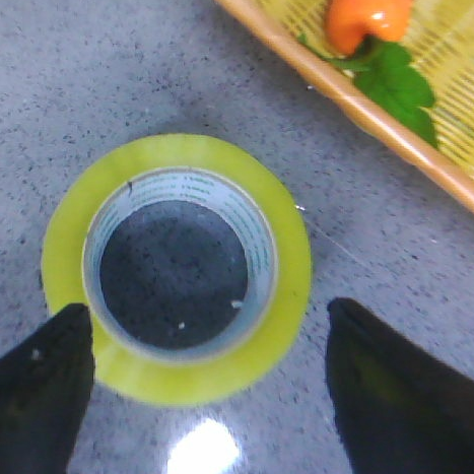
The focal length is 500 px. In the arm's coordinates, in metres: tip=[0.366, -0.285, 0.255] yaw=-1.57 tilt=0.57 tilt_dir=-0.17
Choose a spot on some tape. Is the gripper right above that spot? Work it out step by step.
Tape: at (203, 172)
Where the gripper would land: (169, 337)
Error right in the image: about 0.008 m
Error up in the image: about 0.073 m
Image right, in the arm's axes = (cos(yaw), sin(yaw)) = (cos(-1.57), sin(-1.57)) = (0.001, -1.000)
Image up, in the arm's axes = (-sin(yaw), cos(yaw)) = (1.000, 0.001)
Move = error right * image right + error up * image up = 0.008 * (0.001, -1.000) + 0.073 * (1.000, 0.001) = (0.073, -0.008) m
New position = tip + move = (0.366, -0.285) + (0.073, -0.008) = (0.439, -0.293) m
Distance to move = sqrt(0.073^2 + (-0.008)^2) = 0.073 m
Lined up (within 0.02 m)? 0.073 >= 0.02, so no
